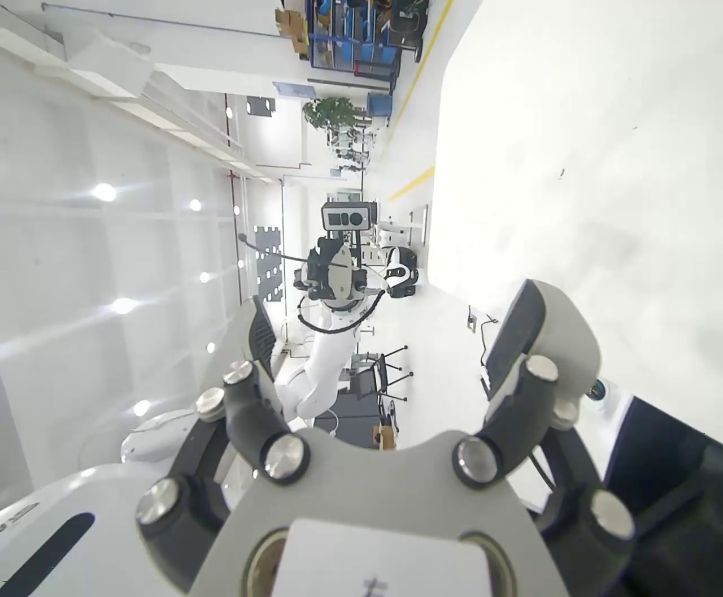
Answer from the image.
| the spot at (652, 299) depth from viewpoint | 0.2 meters |
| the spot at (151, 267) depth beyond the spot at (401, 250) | 1.5 meters |
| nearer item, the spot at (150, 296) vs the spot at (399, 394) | the spot at (399, 394) |
